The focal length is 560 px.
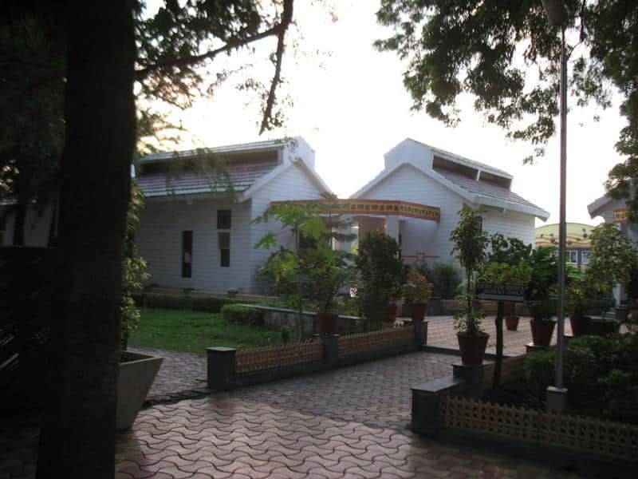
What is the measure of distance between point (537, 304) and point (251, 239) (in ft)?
41.0

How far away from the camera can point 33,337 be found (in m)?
6.59

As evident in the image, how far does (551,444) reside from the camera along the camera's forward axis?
579 centimetres

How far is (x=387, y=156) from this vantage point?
25844 mm

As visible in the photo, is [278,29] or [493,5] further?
[493,5]

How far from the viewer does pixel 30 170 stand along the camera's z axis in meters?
8.29

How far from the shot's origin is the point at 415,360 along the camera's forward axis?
11625mm

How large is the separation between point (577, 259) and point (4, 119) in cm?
3775

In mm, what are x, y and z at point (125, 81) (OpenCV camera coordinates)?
(-1173, -960, 3428)

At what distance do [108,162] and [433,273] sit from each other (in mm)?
20144

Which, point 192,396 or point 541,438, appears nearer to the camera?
point 541,438

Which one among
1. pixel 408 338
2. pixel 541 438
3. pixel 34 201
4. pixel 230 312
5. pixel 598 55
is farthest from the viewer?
pixel 230 312

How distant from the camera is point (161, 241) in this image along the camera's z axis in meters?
25.4

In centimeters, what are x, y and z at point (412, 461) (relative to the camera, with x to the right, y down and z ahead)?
(94, 224, 570)

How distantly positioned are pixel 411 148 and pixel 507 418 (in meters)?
19.8

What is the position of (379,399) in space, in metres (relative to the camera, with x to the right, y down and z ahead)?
(0.88, 2.33, 8.23)

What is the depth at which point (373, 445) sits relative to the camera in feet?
20.1

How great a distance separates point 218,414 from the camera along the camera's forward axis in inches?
284

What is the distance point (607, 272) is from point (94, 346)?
1255 cm

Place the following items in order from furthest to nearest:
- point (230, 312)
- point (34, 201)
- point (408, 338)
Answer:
1. point (230, 312)
2. point (408, 338)
3. point (34, 201)

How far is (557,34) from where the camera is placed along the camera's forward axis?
981 centimetres

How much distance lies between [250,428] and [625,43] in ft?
26.0

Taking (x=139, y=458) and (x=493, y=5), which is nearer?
(x=139, y=458)
